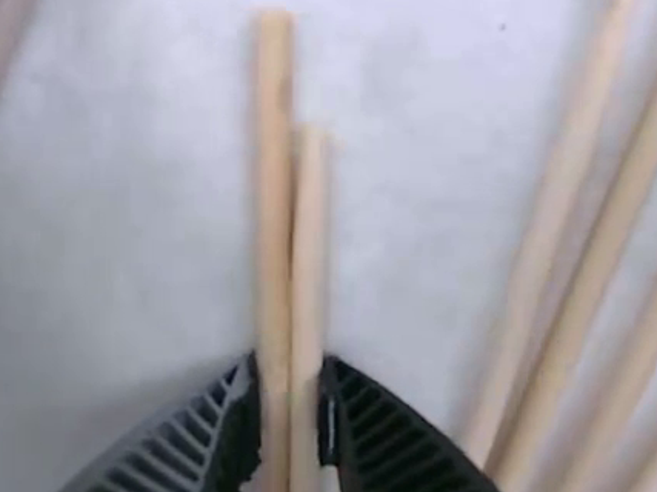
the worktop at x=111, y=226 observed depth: 0.113 meters
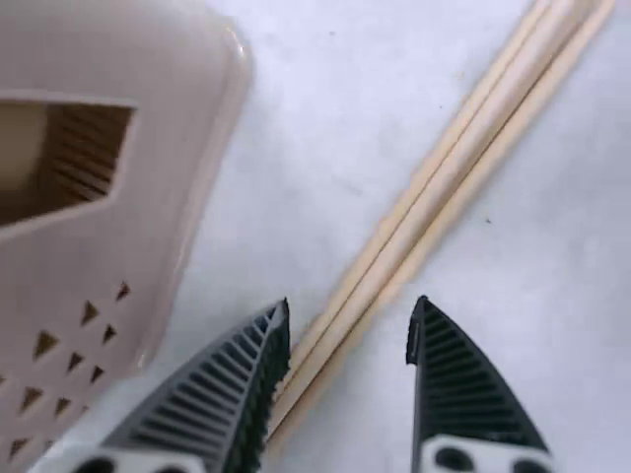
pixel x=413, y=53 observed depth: 0.128 meters
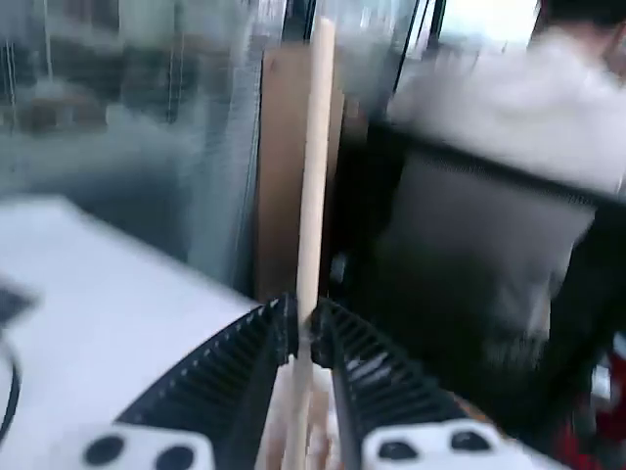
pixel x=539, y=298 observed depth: 0.731 meters
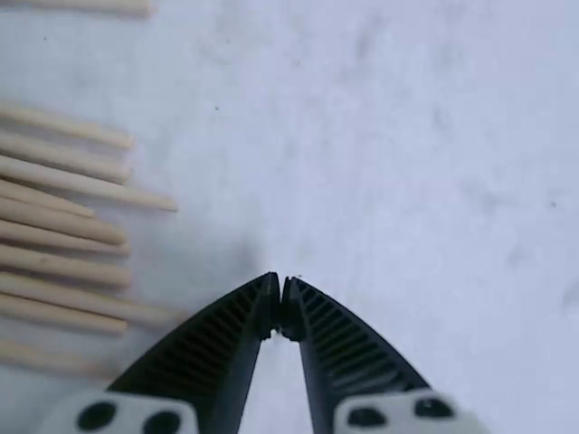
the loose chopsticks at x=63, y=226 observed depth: 0.125 meters
